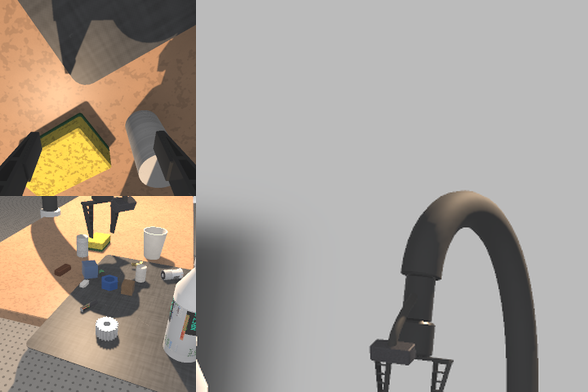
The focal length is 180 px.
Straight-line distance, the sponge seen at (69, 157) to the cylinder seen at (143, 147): 7 cm.
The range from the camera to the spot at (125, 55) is 15 cm.
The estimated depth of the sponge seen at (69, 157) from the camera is 17 cm.
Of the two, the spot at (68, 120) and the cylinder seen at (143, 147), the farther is the spot at (68, 120).
